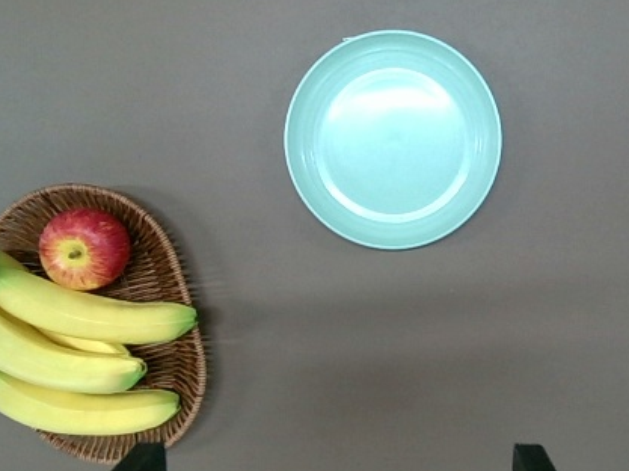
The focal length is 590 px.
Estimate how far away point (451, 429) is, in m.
0.585
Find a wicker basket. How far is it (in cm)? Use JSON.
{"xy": [154, 277], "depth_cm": 56.6}
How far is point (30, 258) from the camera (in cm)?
56.3
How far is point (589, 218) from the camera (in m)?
0.553
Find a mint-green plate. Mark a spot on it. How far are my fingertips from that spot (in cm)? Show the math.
Where the fingertips would meet: at (342, 455), depth ≈ 16.4 cm
Mint-green plate: at (392, 133), depth ≈ 54.7 cm
Ahead = object depth - fingertip depth = 54.7 - 16.4 = 38.3 cm
Right of the fingertips ≈ 2.4 cm
Down from the fingertips ≈ -15.6 cm
Total distance = sqrt(ahead^2 + right^2 + down^2) = sqrt(38.3^2 + 2.4^2 + (-15.6)^2) = 41.4 cm
